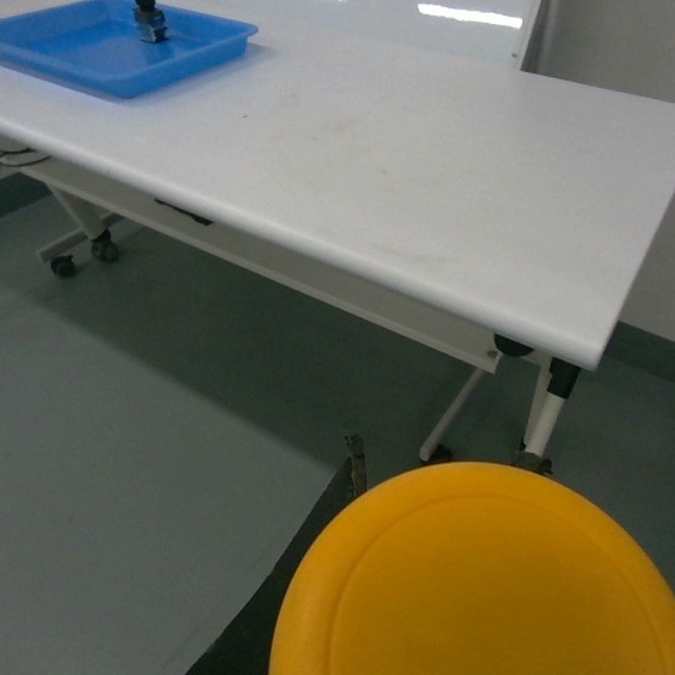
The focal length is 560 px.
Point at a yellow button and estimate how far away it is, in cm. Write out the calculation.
Pixel: (487, 578)
Edge pixels: (297, 568), (655, 568)
Apparent size = 655 - 297 = 358 px
True size ~ 4.5 cm
Distance from the camera = focal length * true size / apparent size = 560 * 4.5 / 358 = 7.0 cm
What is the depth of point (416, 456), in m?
1.194
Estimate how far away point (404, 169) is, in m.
0.563
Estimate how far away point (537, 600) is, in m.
0.067
